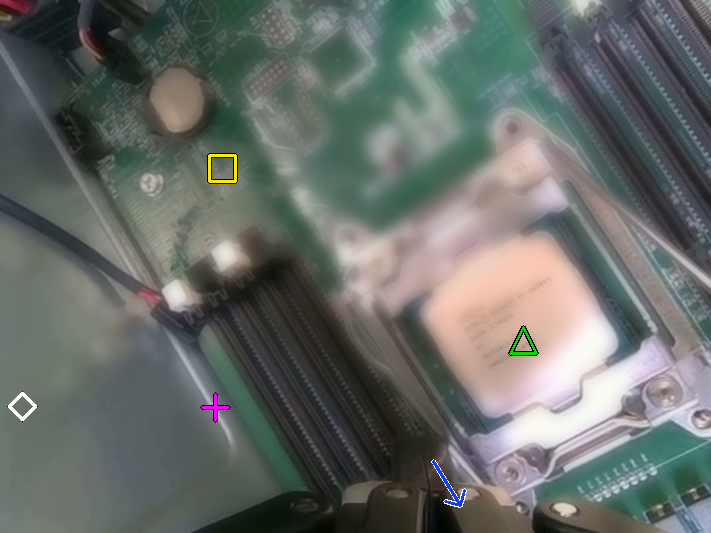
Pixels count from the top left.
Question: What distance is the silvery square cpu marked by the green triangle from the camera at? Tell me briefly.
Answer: I'd estimate 0.150 m.

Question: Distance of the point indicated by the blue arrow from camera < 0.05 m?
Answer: No.

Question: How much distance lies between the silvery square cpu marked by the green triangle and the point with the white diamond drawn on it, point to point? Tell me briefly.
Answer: About 0.122 m, straight-line.

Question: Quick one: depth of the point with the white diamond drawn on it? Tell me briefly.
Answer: 0.125 m or so.

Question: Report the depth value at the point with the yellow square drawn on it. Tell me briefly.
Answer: It's about 0.183 m away.

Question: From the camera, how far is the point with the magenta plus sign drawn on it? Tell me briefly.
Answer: It's roughly 0.180 m from the lens.

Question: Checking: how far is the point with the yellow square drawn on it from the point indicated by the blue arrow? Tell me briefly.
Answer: ~0.126 m

